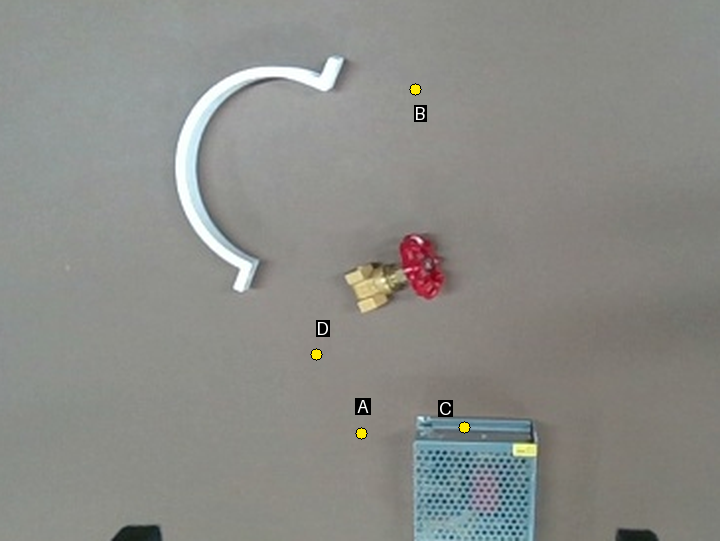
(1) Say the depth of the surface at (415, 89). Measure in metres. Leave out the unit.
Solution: 0.599
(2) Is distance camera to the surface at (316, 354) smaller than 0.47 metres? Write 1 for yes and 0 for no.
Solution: 0
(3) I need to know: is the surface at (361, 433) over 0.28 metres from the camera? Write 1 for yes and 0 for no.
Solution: 1
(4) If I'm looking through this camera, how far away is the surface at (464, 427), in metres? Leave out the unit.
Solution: 0.631
